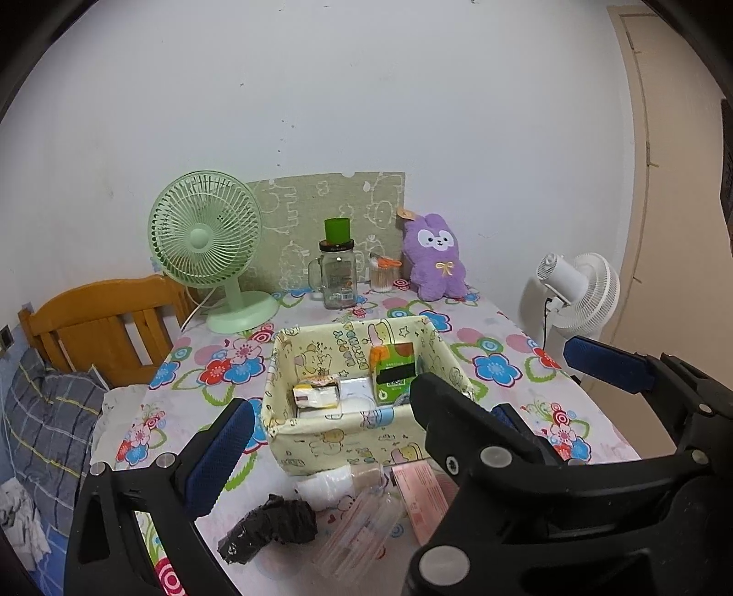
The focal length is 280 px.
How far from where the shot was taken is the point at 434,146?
607mm

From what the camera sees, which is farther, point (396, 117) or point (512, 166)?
point (512, 166)

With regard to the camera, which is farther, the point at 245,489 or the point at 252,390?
the point at 252,390

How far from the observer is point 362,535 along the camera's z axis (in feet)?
0.641

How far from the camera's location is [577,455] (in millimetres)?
253

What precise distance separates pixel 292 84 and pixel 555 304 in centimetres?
93.7

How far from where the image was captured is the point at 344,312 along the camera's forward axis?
0.597m

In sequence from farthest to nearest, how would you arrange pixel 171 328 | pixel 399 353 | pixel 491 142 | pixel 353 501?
pixel 171 328 > pixel 491 142 > pixel 399 353 > pixel 353 501

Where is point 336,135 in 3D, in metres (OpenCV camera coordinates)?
(-0.077, -0.432, 0.556)

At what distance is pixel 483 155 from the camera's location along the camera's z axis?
0.634 meters

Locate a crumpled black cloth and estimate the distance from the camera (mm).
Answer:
(270,527), 185 mm

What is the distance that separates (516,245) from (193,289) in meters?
0.953

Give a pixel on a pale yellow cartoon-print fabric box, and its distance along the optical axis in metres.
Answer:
(347, 440), 0.239 metres

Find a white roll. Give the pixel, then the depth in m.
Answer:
(322, 488), 0.239 m

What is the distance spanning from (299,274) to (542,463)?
0.706 meters

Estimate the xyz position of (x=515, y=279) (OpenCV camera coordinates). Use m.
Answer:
(0.488, -0.137, 0.846)

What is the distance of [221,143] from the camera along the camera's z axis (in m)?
0.498

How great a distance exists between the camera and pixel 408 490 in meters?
0.244

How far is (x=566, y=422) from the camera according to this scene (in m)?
0.304

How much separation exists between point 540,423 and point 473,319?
28.2 cm
